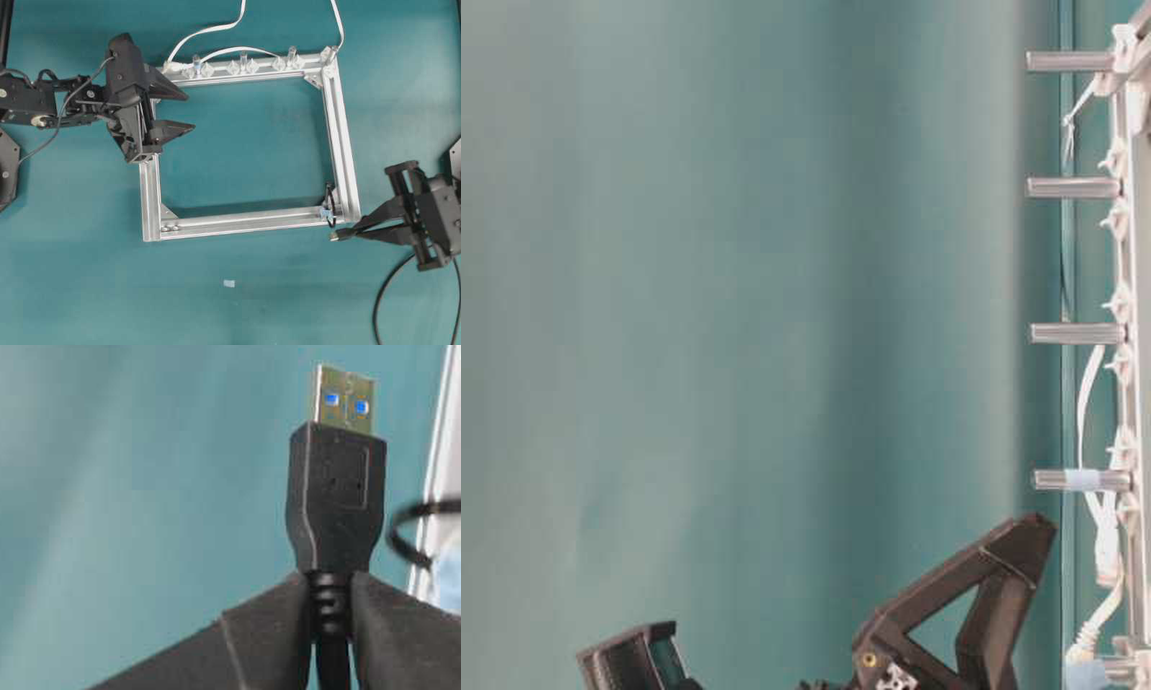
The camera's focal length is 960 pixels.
Ranking the plug at (340, 478) and pixel (46, 588) by distance from the camera, which comes out farther?
pixel (46, 588)
Quick one: depth of pixel (273, 363)?
11.1 inches
What's the depth of pixel (21, 487) in this frame?
10.5 inches
I want to know how far the plug at (340, 478) is from pixel (21, 487).
4.9 inches
What is the depth value of pixel (106, 675)?
9.6 inches
When you look at this photo, can you tell me which of the two, pixel (273, 622) or pixel (149, 667), is positioned farther away from the camera that took it?
pixel (273, 622)
